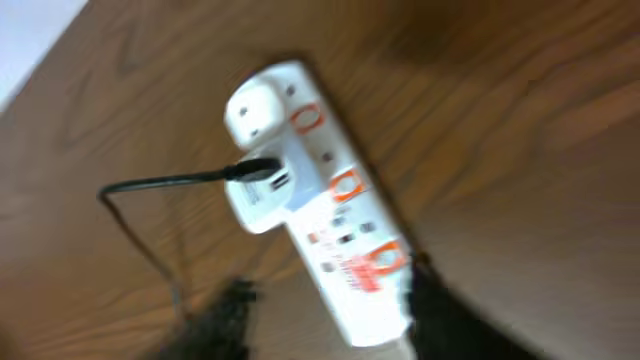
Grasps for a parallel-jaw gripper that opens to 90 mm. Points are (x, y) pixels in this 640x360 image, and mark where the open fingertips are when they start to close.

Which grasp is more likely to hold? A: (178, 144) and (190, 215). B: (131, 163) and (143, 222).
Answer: A

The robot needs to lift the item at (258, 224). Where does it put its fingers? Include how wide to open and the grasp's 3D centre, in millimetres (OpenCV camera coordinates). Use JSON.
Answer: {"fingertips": [[180, 159], [188, 200]], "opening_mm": 28, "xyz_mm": [-88, 1, 215]}

